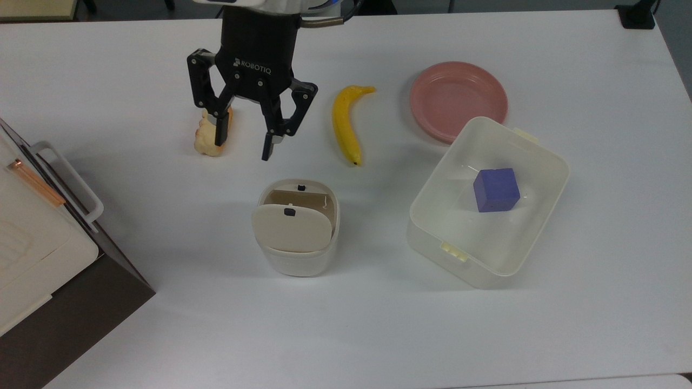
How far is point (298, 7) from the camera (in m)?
0.452
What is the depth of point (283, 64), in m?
0.491
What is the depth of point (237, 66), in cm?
50.7
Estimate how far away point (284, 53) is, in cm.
48.2
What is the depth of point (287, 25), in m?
0.464
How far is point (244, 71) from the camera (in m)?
0.509
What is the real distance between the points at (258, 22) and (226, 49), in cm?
5.0
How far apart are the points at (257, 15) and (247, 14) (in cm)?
0.9
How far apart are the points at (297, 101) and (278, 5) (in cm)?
10.7
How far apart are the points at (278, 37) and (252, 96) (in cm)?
8.3
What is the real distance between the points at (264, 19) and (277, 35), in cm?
1.9
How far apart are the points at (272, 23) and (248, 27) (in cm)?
2.3
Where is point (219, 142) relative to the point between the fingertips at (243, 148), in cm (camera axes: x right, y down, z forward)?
-2.6, -0.6, -0.9
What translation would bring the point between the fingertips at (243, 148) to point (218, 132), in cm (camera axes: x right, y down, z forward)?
-2.5, -1.6, -1.9
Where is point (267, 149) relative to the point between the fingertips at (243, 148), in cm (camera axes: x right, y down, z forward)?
3.2, 0.3, -1.8
